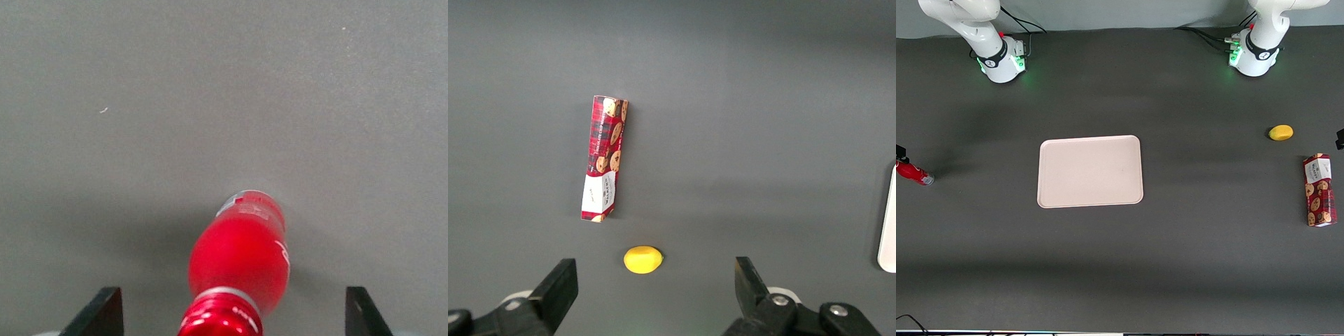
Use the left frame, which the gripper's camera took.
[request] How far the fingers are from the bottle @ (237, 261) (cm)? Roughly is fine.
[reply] 2 centimeters away.
